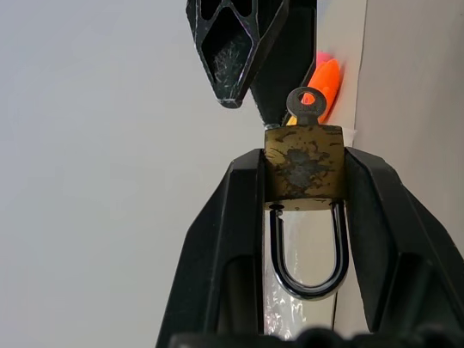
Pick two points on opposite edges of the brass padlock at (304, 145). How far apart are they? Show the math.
Physical size ~ 3.6 cm
Edge pixels: (303, 87), (306, 209)
Size in pixels = sqrt((306 - 303)**2 + (209 - 87)**2) = 122 px
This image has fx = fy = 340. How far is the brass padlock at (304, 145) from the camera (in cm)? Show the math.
Depth = focal length * physical size / size in pixels = 340 * 3.6 / 122 = 10.0 cm
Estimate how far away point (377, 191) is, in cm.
7.2
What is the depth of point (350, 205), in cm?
9.0
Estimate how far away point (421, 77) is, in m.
0.287
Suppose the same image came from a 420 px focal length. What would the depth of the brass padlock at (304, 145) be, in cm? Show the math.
Depth = focal length * physical size / size in pixels = 420 * 3.6 / 122 = 12.4 cm
